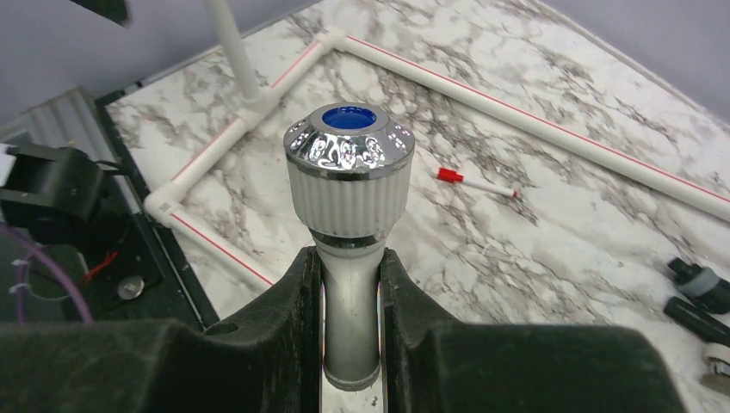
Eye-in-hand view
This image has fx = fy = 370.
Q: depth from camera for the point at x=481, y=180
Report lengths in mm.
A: 499 millimeters
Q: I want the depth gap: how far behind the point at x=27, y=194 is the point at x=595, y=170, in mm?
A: 157 millimeters
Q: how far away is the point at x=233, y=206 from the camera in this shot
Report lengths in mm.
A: 494 millimeters
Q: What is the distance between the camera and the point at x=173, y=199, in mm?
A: 474 millimeters
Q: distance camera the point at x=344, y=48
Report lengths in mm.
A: 607 millimeters
